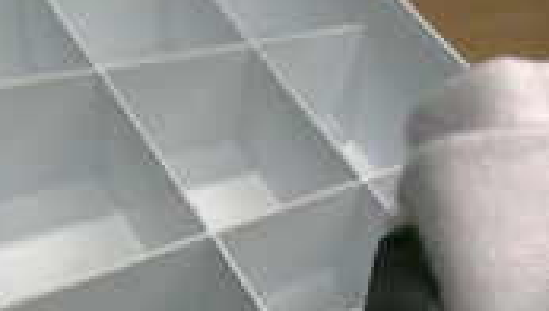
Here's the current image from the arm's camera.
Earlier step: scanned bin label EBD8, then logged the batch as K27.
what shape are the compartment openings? They're four-sided, roughly rectangular.
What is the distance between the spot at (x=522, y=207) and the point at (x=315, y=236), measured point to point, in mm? 228 millimeters
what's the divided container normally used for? Sorting and storing small items
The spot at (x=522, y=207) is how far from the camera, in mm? 85 millimeters
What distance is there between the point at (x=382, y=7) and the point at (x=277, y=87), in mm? 82 millimeters
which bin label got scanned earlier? The bin label scanned was EBD8.
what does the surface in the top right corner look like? It's a plain brown surface, a bit like wood.
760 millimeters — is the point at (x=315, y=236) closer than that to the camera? yep
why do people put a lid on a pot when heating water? It keeps the heat in so the water boils faster.
